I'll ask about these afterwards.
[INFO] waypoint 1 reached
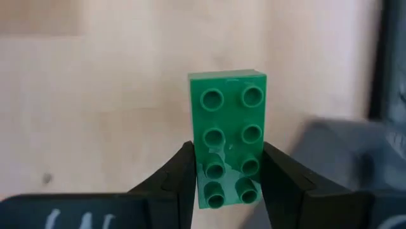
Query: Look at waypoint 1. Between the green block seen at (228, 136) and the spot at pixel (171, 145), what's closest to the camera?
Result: green block seen at (228, 136)
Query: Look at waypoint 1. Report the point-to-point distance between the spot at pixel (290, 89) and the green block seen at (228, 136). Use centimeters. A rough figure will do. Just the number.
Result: 14
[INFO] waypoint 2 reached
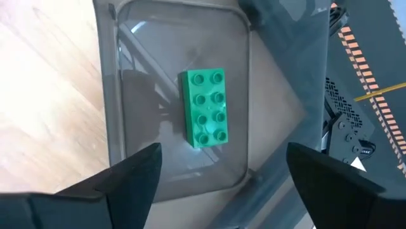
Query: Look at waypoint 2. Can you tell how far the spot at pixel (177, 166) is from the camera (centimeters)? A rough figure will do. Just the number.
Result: 17
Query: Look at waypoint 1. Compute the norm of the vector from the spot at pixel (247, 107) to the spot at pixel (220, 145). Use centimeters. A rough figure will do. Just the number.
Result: 2
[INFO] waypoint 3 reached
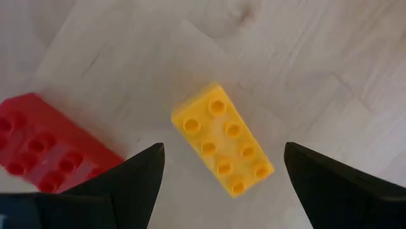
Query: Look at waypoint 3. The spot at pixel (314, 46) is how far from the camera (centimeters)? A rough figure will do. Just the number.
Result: 12
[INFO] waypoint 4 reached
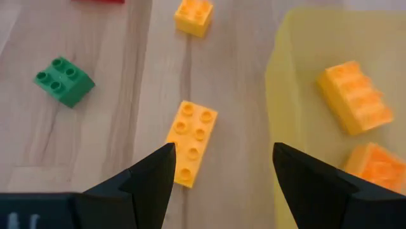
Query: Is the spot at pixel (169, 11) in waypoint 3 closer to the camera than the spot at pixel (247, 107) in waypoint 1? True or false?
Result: false
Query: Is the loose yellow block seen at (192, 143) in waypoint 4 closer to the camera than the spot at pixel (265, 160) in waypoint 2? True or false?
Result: true
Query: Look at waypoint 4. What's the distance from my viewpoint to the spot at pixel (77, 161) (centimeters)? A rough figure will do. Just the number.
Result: 16
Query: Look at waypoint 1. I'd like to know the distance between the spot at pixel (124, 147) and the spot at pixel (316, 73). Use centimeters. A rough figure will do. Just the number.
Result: 20
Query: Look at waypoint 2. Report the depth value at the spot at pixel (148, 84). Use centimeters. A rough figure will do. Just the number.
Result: 16
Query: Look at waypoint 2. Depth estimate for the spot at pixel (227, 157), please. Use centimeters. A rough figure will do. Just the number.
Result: 18
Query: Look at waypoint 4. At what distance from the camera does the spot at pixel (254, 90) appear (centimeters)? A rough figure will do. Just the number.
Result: 20
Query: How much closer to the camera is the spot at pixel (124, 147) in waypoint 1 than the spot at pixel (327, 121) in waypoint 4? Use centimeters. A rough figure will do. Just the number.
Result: 4
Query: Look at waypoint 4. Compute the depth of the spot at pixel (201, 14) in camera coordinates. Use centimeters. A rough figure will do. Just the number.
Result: 20
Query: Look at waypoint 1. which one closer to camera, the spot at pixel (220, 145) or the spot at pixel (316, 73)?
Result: spot at pixel (220, 145)
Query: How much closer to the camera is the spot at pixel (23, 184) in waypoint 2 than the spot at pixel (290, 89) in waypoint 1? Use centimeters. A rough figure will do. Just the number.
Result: 6
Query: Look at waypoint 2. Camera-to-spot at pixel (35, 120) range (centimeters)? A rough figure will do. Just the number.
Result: 14
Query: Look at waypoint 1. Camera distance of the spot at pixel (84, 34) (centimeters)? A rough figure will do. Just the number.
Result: 13
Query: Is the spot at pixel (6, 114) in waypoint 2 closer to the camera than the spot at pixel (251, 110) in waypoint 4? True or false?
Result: true
